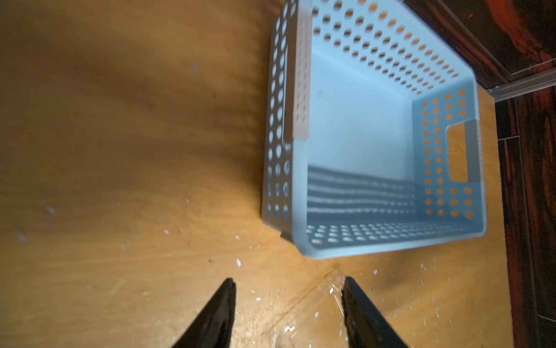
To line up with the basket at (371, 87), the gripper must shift right.
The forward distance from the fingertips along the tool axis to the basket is 25 cm.
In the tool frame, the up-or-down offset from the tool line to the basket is 7 cm up.
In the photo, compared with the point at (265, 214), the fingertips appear lower.
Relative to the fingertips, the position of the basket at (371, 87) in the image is higher.
